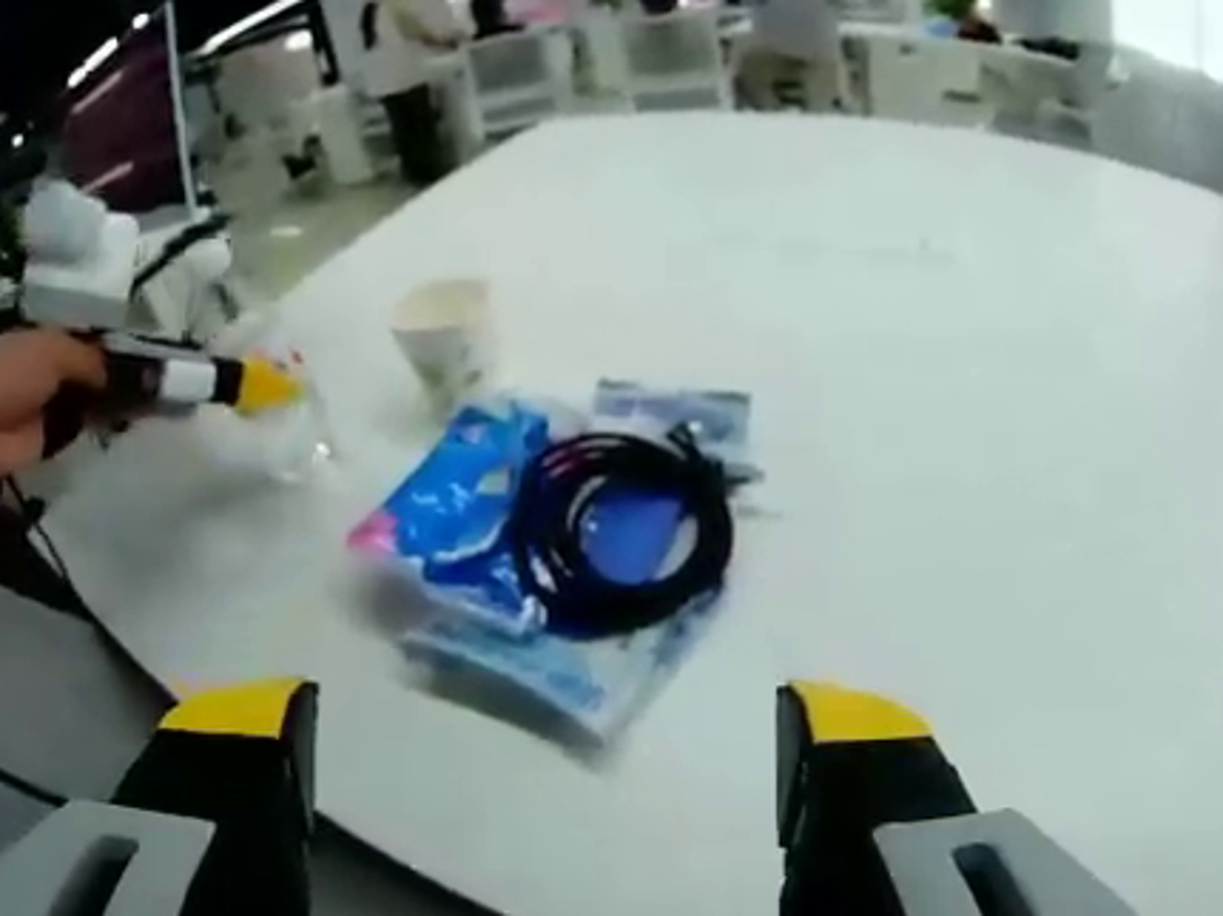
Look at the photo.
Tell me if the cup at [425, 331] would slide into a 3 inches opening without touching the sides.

Yes.

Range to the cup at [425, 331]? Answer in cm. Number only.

36.5

